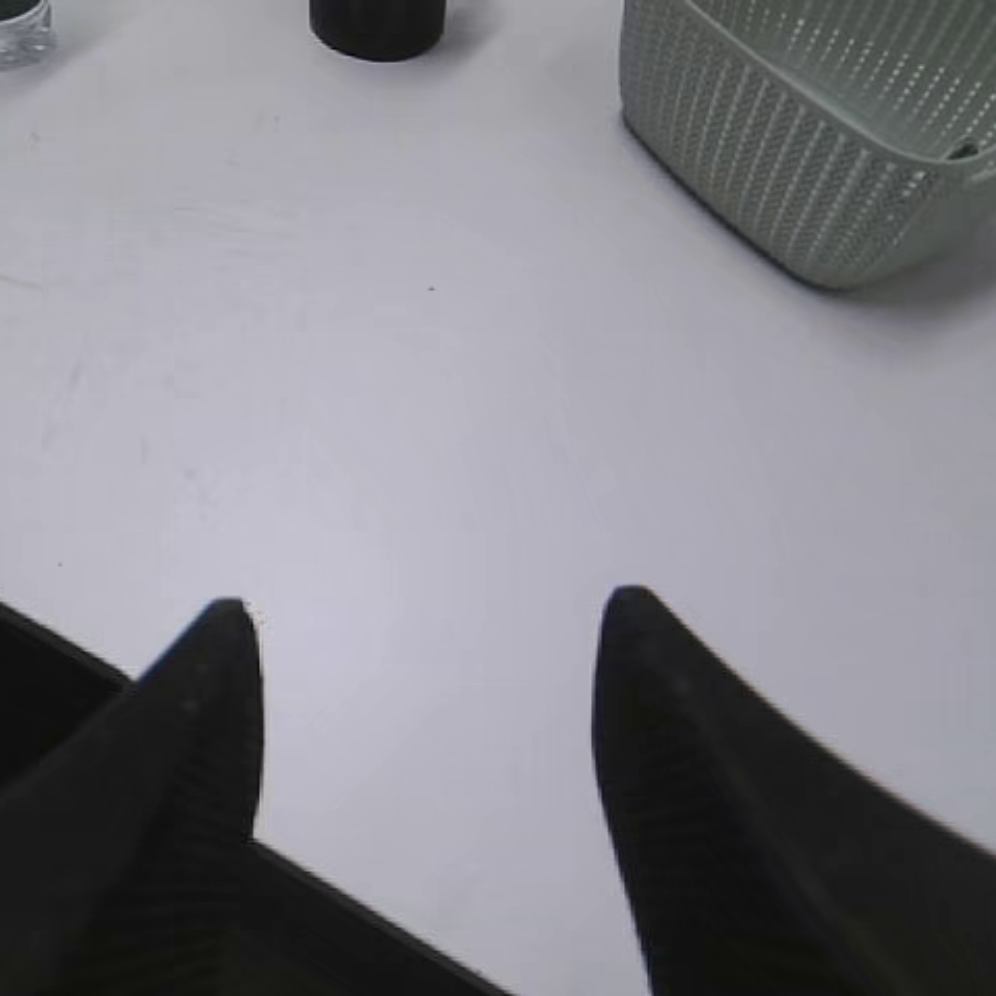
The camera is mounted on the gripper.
Tell me the horizontal and vertical moves to align the end effector with the basket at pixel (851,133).
1) 17.8 centimetres left; 2.1 centimetres down
2) 17.8 centimetres right; 2.1 centimetres down
3) 17.8 centimetres right; 2.1 centimetres up
4) 17.8 centimetres left; 2.1 centimetres up
3)

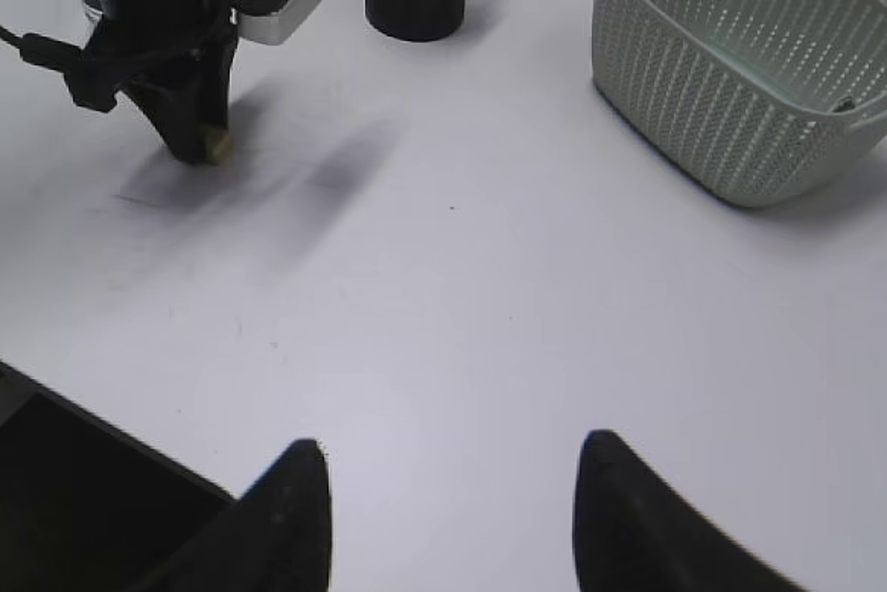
Tell me the horizontal and vertical moves to align the end effector with the basket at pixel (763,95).
1) 17.8 centimetres left; 2.3 centimetres up
2) 17.8 centimetres left; 2.3 centimetres down
3) 17.8 centimetres right; 2.3 centimetres up
4) 17.8 centimetres right; 2.3 centimetres down
3)

